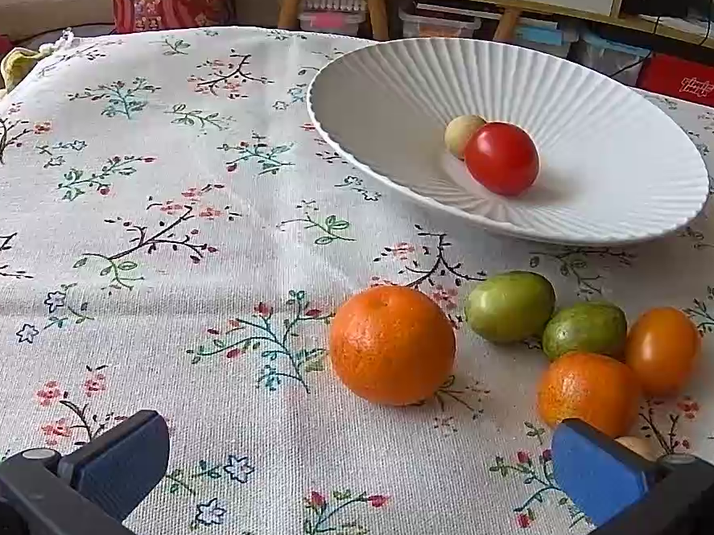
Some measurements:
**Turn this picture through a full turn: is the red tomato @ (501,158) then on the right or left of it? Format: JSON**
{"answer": "right"}

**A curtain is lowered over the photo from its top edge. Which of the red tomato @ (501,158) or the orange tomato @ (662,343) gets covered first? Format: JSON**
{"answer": "the red tomato"}

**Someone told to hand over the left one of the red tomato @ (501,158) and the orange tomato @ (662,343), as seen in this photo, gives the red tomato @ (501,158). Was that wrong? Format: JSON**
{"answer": "no"}

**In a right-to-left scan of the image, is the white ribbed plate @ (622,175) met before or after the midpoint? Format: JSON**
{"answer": "before"}

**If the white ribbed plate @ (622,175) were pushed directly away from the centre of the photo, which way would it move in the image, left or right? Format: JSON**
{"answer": "right"}

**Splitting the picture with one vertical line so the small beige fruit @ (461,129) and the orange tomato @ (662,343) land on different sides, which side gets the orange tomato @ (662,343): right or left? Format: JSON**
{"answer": "right"}

